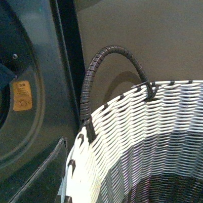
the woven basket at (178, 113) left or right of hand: right
